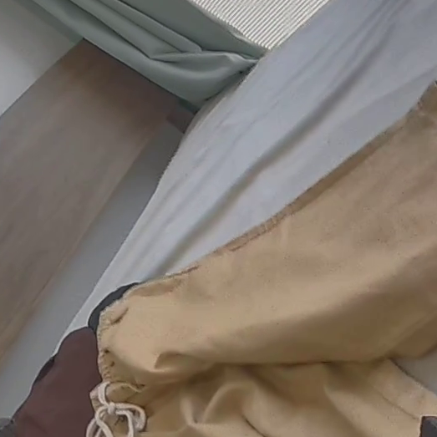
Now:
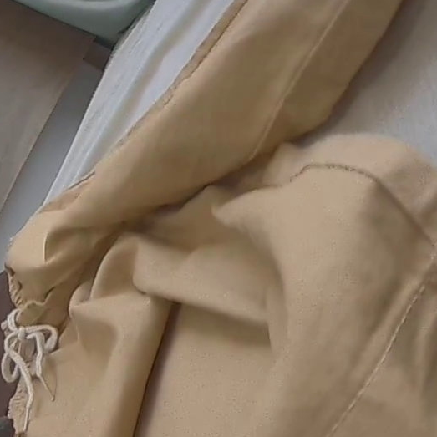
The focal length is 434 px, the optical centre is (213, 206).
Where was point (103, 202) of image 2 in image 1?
[223, 346]
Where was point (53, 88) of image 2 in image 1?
[135, 143]
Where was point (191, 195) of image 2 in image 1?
[303, 363]
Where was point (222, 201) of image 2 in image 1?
[334, 387]
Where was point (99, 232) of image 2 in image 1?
[213, 362]
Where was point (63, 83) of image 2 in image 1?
[145, 139]
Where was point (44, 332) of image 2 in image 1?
[133, 411]
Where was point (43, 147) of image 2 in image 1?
[117, 199]
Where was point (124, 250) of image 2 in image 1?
[239, 388]
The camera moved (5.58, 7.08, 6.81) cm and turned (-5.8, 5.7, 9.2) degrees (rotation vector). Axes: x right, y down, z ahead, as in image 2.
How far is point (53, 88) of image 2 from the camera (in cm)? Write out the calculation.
Same point in image 1: (135, 143)
Lens distortion: too large to triangulate
Depth ≈ 119.8 cm
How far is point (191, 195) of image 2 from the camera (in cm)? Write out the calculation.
Same point in image 1: (303, 363)
Lens distortion: too large to triangulate
Depth ≈ 20.9 cm
